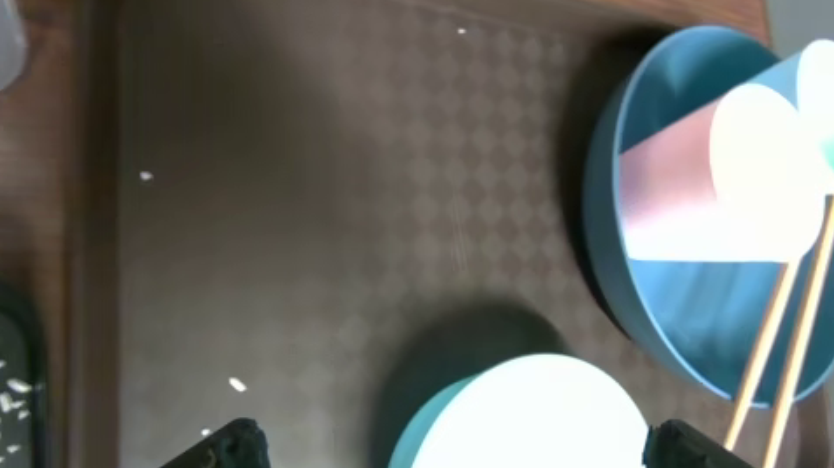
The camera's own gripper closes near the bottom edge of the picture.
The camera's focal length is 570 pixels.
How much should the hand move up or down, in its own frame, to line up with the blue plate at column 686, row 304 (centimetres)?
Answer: Down 10.0 cm
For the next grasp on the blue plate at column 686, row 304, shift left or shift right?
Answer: Right
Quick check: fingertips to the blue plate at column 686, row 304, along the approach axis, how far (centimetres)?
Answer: 21.0 cm
